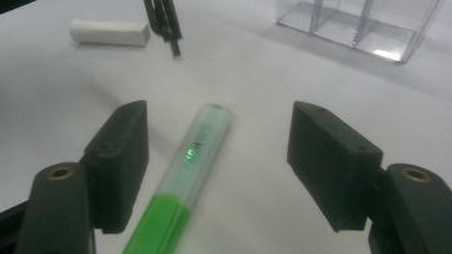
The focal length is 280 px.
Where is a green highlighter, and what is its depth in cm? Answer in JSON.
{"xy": [189, 169], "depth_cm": 17.3}
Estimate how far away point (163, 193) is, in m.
0.164
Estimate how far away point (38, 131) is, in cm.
23.2
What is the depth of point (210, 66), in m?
0.263
